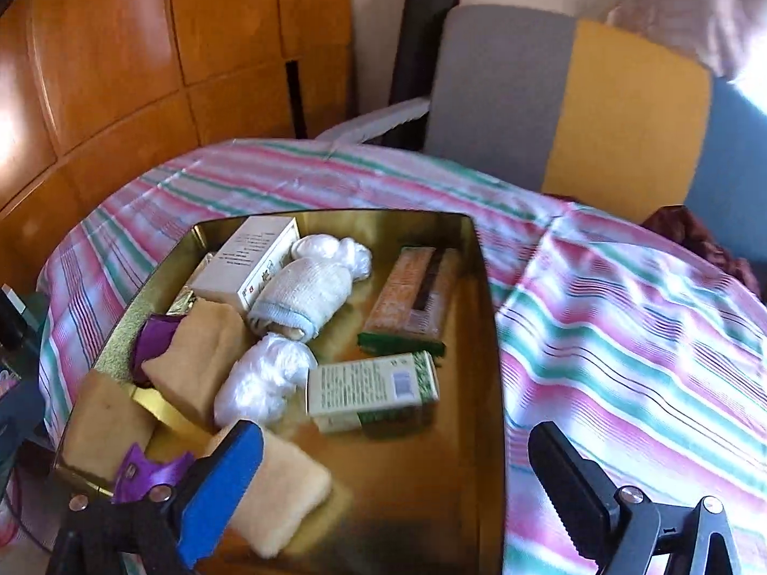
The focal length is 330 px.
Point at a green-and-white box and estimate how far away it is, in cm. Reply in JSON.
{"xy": [371, 390], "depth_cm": 17.5}
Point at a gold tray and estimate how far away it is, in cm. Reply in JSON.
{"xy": [492, 381], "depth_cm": 17.5}
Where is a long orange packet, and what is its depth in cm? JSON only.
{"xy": [416, 295], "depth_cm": 23.1}
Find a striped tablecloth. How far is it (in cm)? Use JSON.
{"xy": [640, 338], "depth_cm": 24.1}
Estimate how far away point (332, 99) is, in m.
1.075
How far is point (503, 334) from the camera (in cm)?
23.8
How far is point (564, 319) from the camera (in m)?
0.263
